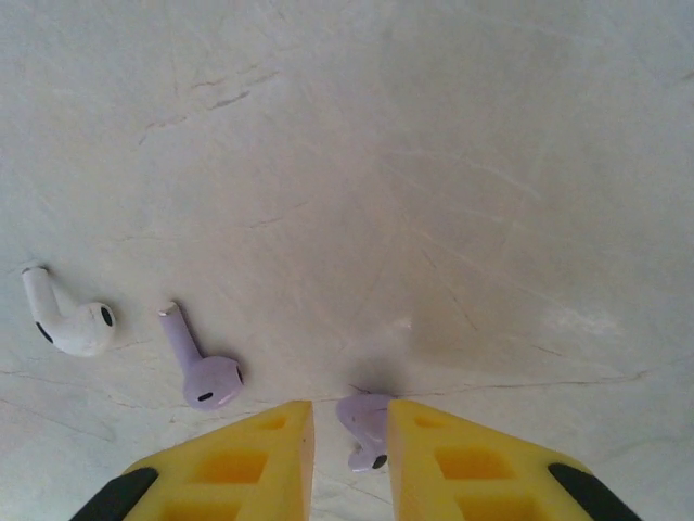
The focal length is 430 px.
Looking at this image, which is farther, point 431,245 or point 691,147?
point 431,245

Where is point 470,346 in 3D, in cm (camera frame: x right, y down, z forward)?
(2.9, 1.9, 9.8)

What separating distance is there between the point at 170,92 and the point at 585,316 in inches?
3.91

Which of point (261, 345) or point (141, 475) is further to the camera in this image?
point (261, 345)

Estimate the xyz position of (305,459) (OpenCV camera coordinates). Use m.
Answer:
(-0.007, 0.037, 0.079)

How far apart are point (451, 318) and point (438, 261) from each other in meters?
0.015

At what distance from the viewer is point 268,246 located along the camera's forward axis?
10.2cm

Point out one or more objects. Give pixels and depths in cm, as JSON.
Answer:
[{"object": "white earbud", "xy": [67, 322], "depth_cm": 12.1}]

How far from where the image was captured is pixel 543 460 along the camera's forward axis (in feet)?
0.208

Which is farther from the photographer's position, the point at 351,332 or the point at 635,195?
the point at 351,332

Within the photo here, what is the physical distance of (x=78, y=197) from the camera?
0.113 m

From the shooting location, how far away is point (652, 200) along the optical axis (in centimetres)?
7.4

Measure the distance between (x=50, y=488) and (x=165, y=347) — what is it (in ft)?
0.434

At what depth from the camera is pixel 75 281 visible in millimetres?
127

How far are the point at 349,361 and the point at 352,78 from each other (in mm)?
67

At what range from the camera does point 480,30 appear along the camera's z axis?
71mm

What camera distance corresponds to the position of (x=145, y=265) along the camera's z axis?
116 mm

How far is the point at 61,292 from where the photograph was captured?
0.431 ft
